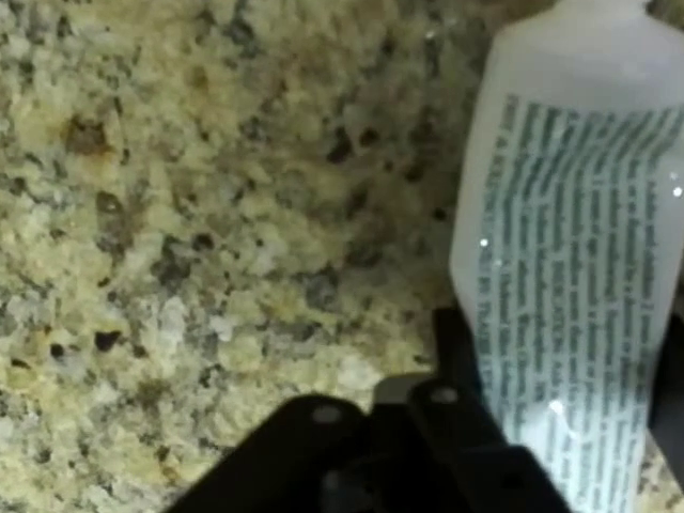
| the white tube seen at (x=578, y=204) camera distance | 13.8 centimetres. |
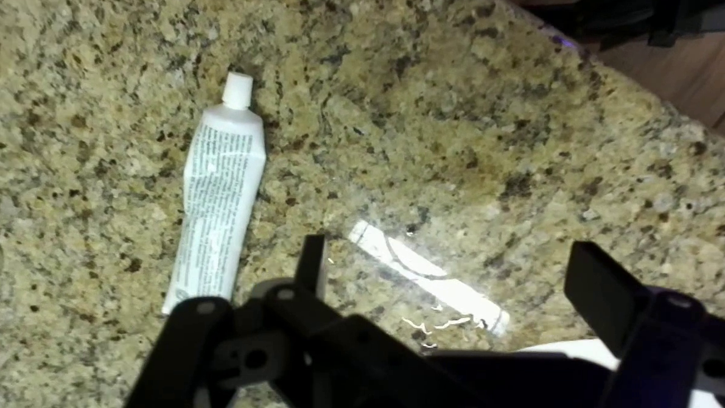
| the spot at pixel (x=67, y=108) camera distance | 31.2 centimetres. |
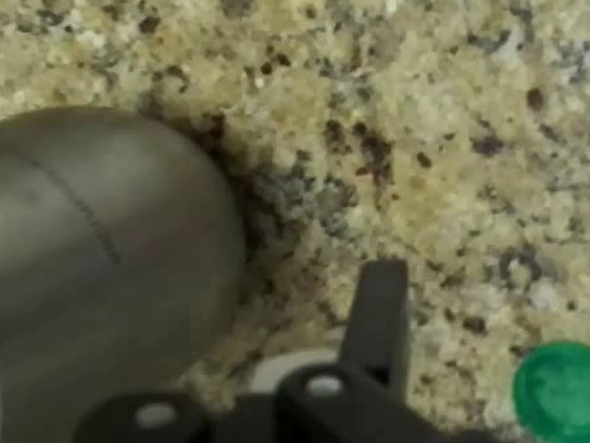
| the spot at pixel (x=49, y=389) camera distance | 23.6 centimetres. |
